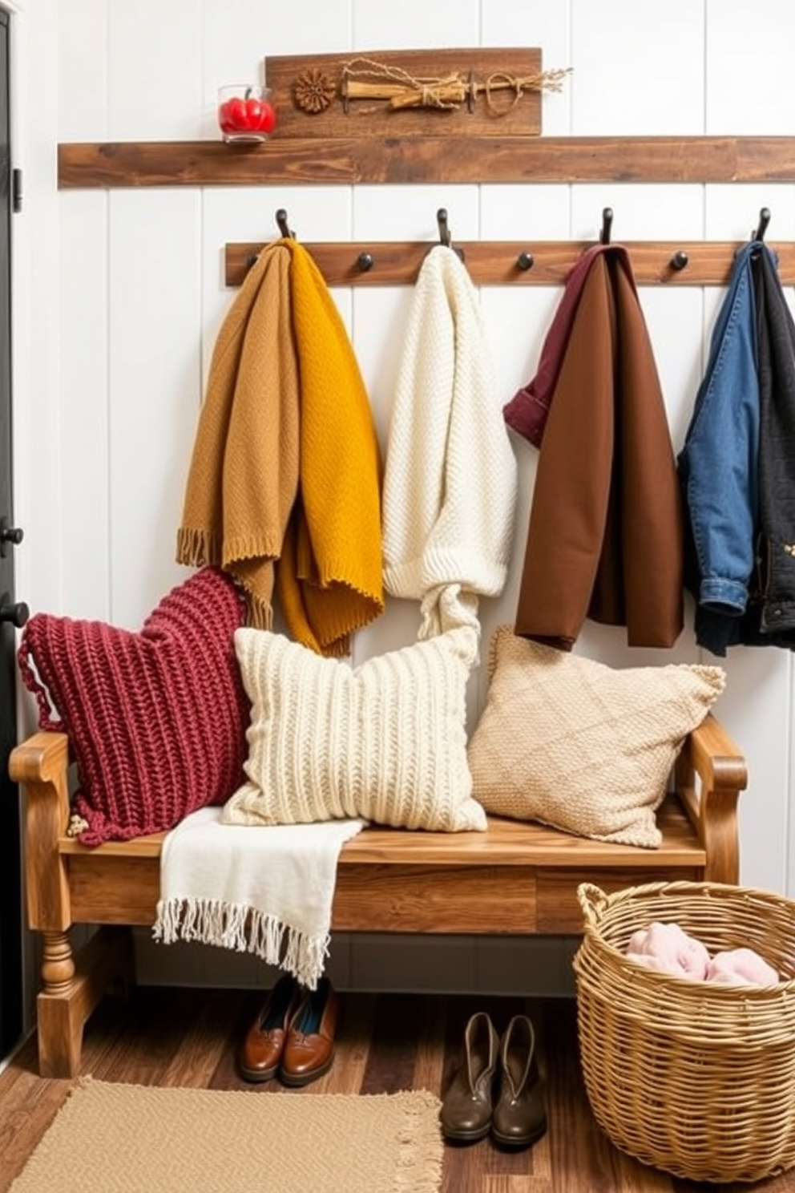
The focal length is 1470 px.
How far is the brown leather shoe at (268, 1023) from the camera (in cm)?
248.6
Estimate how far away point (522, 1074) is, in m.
2.316
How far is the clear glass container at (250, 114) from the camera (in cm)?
261.5
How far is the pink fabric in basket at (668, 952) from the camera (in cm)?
218.6
